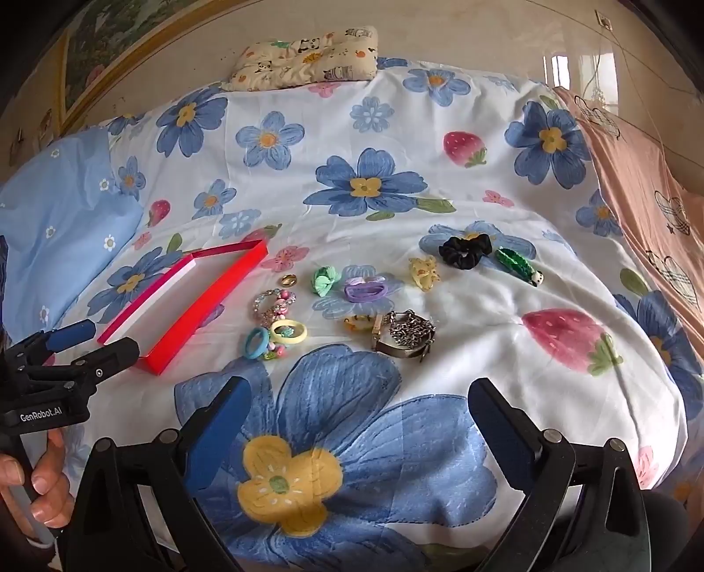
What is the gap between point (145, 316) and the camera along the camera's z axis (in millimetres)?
369

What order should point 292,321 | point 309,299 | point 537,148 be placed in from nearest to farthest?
point 292,321 → point 309,299 → point 537,148

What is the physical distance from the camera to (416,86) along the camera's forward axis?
527 mm

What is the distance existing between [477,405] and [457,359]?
4.54 inches

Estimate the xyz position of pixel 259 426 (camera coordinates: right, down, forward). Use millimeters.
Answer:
(-74, 94, 180)

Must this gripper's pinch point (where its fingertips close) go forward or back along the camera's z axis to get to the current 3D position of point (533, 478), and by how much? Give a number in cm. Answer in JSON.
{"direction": "back", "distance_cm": 7.7}

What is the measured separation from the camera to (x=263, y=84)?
53.6 centimetres

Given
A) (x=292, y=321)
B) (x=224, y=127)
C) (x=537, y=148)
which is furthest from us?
(x=224, y=127)

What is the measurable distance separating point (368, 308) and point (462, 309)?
0.104 meters

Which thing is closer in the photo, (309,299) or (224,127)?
(309,299)

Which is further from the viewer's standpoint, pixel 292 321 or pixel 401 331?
pixel 292 321

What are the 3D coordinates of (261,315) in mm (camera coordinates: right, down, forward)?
(-114, 17, 306)

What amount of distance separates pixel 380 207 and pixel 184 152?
0.607 meters

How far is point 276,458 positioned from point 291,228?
0.432 m

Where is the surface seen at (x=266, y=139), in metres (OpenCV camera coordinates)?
(-0.235, -0.421, 0.586)

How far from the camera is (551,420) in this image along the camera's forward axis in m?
0.154

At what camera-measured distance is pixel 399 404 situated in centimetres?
18.0

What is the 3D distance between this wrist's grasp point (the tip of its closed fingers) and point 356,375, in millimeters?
93

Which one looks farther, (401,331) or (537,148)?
(537,148)

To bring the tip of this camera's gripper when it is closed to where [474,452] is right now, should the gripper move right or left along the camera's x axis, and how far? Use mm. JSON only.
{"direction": "right", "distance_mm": 77}

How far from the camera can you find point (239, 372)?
22.3cm

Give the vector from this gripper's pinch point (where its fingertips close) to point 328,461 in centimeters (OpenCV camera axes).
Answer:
(-2.0, 6.9, 2.6)

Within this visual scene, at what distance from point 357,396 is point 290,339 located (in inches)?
3.49

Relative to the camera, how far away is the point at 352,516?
128 millimetres

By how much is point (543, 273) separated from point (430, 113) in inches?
20.27

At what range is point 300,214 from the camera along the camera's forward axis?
1.824 feet

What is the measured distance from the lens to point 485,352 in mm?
211
